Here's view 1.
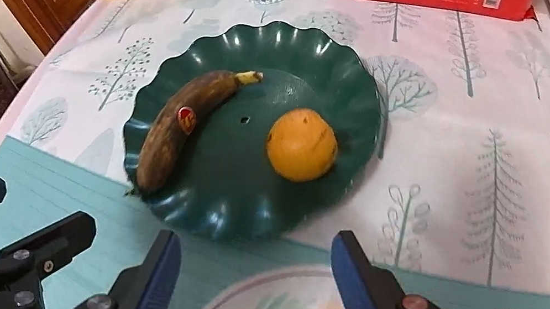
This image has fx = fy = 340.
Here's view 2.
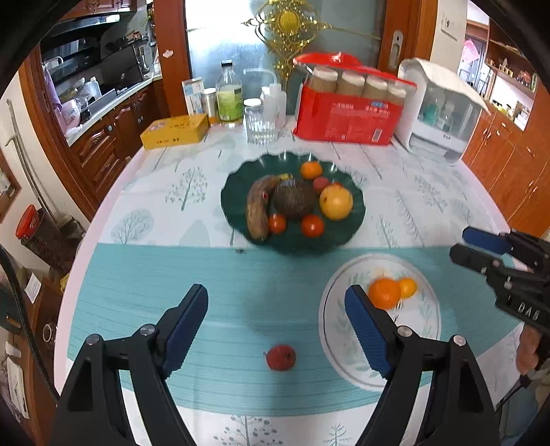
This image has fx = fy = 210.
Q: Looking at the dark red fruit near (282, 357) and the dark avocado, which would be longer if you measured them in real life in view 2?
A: The dark avocado
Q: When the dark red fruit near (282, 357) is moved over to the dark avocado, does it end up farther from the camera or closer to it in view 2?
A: Farther
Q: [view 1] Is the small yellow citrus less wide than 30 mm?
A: No
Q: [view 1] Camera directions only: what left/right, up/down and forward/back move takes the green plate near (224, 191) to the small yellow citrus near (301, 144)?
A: Right: 59 mm, up: 40 mm and back: 42 mm
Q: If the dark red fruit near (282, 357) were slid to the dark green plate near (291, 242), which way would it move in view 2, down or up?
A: Up
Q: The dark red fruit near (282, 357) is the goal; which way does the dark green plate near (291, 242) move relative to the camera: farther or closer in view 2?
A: Closer
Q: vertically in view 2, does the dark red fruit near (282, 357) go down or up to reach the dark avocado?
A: Up
